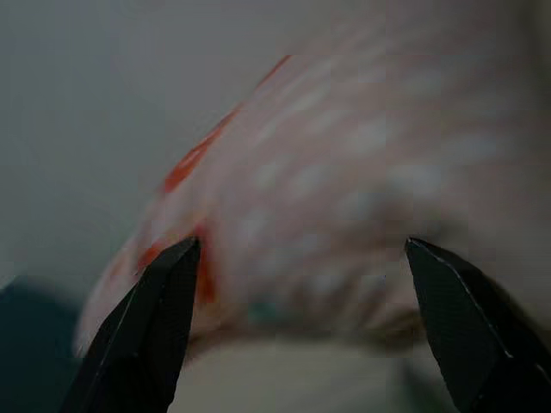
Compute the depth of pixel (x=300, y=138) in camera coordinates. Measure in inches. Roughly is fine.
About 5 inches from the camera.

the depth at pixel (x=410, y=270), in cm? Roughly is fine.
Pixel (x=410, y=270) sits about 12 centimetres away.

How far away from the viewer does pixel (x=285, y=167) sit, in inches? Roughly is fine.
Looks like 5 inches.

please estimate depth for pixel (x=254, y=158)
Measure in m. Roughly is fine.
Pixel (x=254, y=158) sits about 0.14 metres away.

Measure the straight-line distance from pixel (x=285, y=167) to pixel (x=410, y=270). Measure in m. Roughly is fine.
0.05 metres

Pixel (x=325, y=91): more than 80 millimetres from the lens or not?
yes

